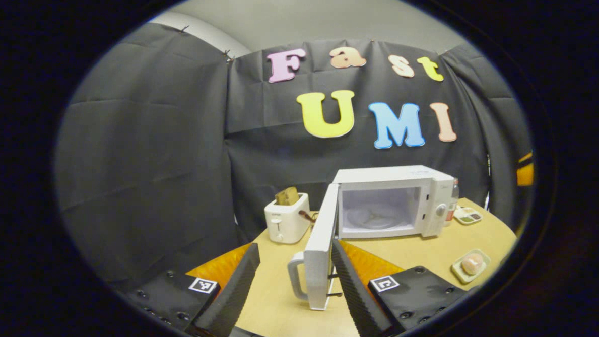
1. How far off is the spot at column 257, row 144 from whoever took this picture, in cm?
roughly 94.7 centimetres
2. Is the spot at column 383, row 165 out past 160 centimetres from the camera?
no
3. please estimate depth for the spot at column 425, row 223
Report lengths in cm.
roughly 41.3 centimetres
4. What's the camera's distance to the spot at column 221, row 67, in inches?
roughly 34.5 inches
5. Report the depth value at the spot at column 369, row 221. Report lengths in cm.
roughly 60.1 centimetres
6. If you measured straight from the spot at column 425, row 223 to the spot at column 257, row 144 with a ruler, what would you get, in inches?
roughly 38.3 inches
